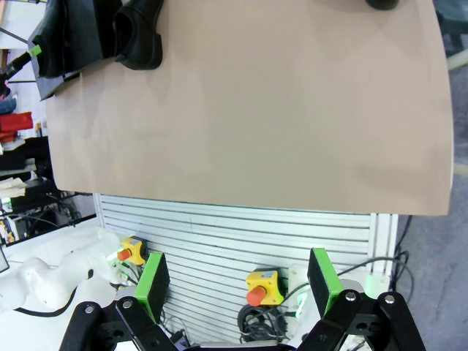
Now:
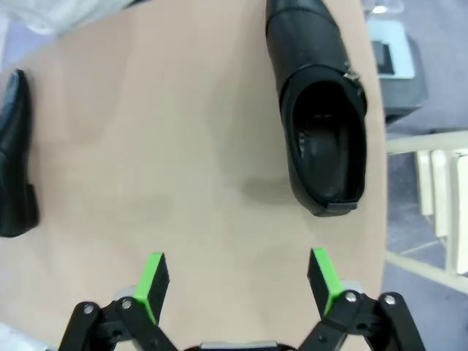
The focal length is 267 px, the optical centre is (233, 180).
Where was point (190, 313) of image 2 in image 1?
[286, 112]
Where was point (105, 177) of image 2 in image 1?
[225, 12]
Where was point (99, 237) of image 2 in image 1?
[215, 57]
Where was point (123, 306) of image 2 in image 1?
on the gripper
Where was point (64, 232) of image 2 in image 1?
[185, 63]
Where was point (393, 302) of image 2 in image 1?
on the gripper
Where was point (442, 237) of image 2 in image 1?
out of view
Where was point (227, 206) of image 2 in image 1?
[317, 16]
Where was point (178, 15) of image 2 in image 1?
out of view
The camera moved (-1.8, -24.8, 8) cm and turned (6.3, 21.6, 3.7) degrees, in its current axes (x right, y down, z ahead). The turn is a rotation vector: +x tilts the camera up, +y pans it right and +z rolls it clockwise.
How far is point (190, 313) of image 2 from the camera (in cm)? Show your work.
Match in image 1: (286, 112)
Lens distortion: too large to triangulate
Depth: about 33.9 cm
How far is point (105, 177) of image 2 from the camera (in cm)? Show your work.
Match in image 1: (225, 12)
Lens distortion: too large to triangulate
Depth: about 32.9 cm
